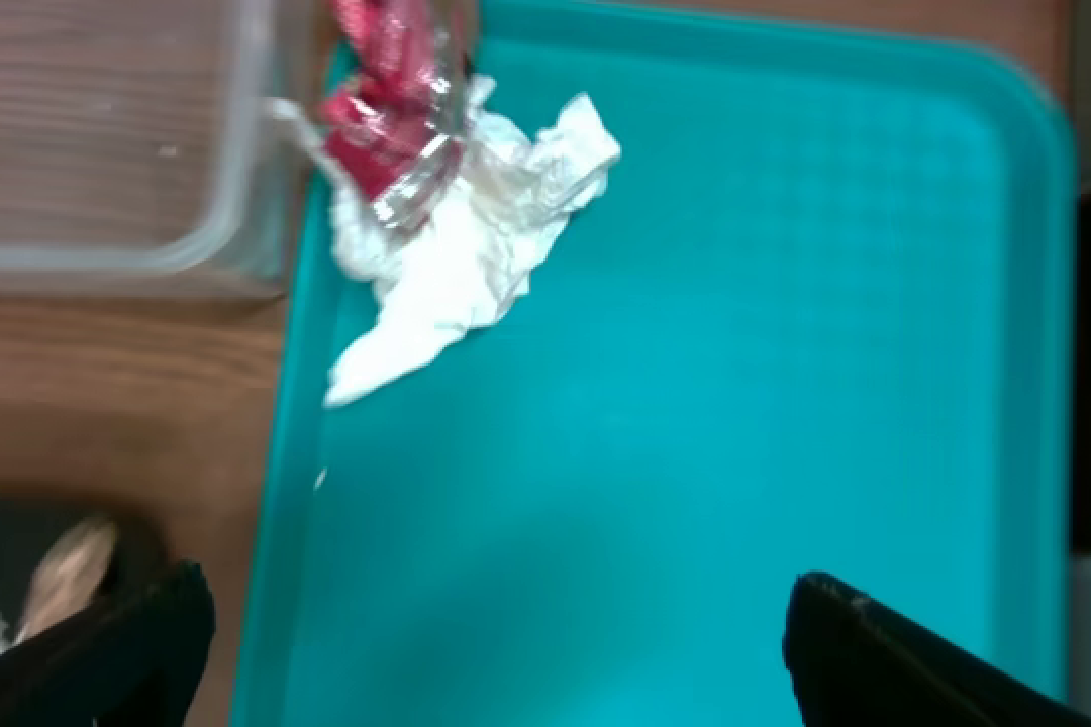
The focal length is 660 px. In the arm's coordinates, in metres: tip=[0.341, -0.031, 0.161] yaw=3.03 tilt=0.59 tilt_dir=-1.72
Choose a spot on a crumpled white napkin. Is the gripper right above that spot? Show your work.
Crumpled white napkin: at (461, 243)
Where the gripper would land: (484, 506)
Offset right in the image ≈ -0.010 m
Offset up in the image ≈ 0.097 m
Image right, in the arm's axes = (cos(yaw), sin(yaw)) = (cos(3.03), sin(3.03)) = (-0.994, 0.111)
Image up, in the arm's axes = (-sin(yaw), cos(yaw)) = (-0.111, -0.994)
Move = offset right * image right + offset up * image up = -0.010 * (-0.994, 0.111) + 0.097 * (-0.111, -0.994) = (-0.001, -0.098) m
Goal = tip + move = (0.341, -0.031) + (-0.001, -0.098) = (0.340, -0.129) m
Length of the move = sqrt((-0.001)^2 + (-0.098)^2) = 0.098 m
Lined up (within 0.02 m)? 0.098 >= 0.02, so no
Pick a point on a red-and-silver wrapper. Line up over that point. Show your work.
Red-and-silver wrapper: at (382, 110)
Where the gripper would land: (484, 506)
Offset right in the image ≈ -0.039 m
Offset up in the image ≈ 0.139 m
Image right, in the arm's axes = (cos(yaw), sin(yaw)) = (cos(3.03), sin(3.03)) = (-0.994, 0.111)
Image up, in the arm's axes = (-sin(yaw), cos(yaw)) = (-0.111, -0.994)
Move = offset right * image right + offset up * image up = -0.039 * (-0.994, 0.111) + 0.139 * (-0.111, -0.994) = (0.023, -0.142) m
Goal = tip + move = (0.341, -0.031) + (0.023, -0.142) = (0.364, -0.173) m
Length of the move = sqrt(0.023^2 + (-0.142)^2) = 0.144 m
Lined up to begin with (within 0.02 m)? 0.144 >= 0.02, so no
